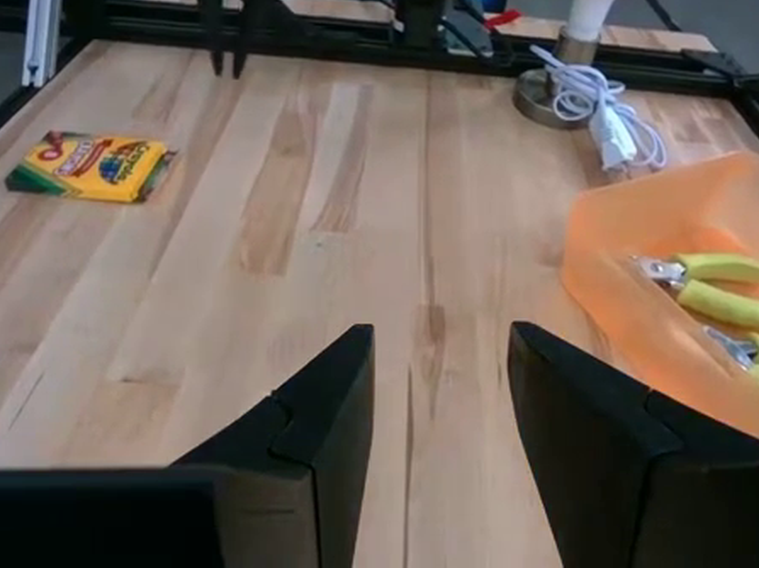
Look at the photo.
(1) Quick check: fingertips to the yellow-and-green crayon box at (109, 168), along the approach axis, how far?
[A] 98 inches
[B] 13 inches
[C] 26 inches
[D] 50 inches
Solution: B
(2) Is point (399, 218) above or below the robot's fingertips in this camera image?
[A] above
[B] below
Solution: A
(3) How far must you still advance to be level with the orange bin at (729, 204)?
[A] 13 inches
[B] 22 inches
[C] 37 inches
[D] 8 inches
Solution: A
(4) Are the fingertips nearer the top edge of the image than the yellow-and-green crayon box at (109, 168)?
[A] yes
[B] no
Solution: B
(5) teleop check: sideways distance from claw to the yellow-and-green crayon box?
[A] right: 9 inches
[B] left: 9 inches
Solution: B
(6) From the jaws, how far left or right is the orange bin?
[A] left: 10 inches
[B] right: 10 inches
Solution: B
